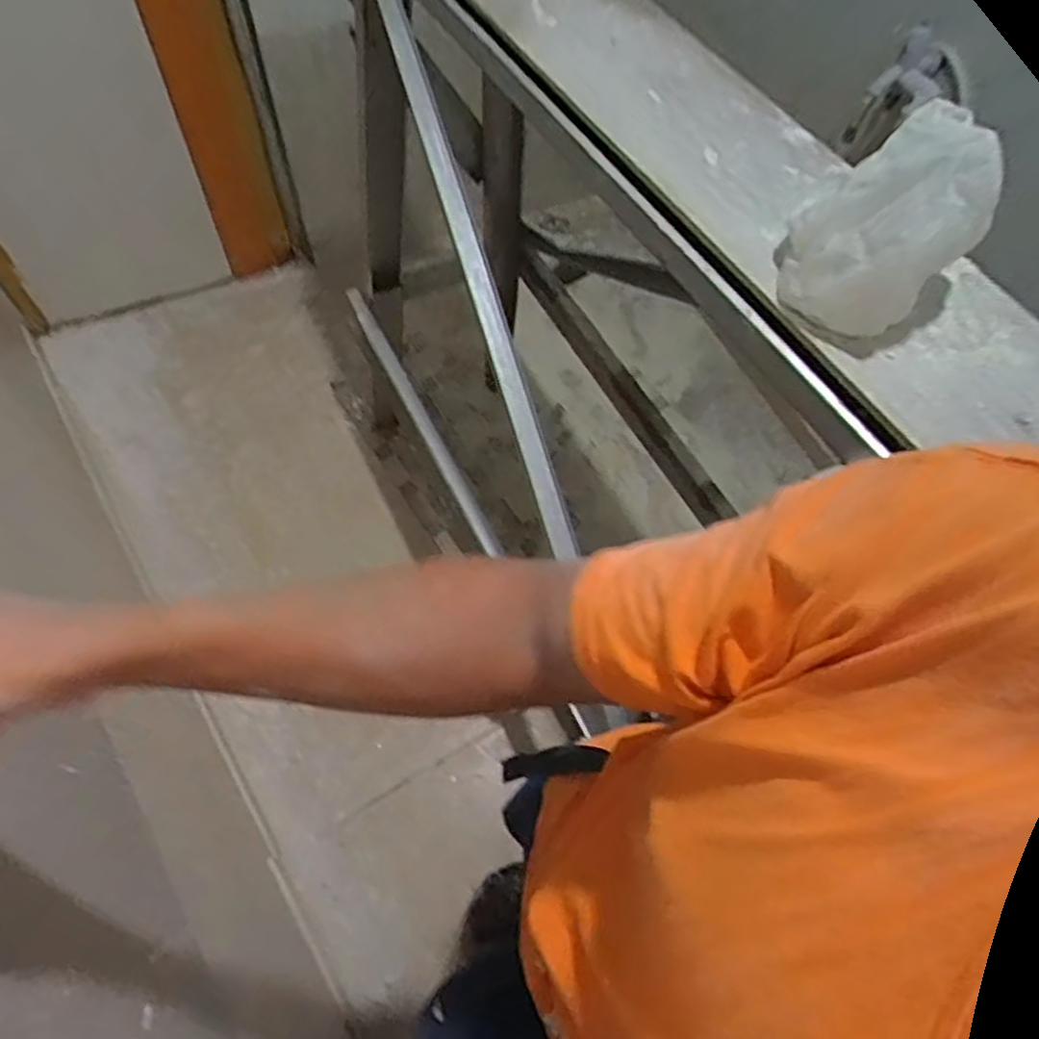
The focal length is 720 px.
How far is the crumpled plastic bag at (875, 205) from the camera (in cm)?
57.3
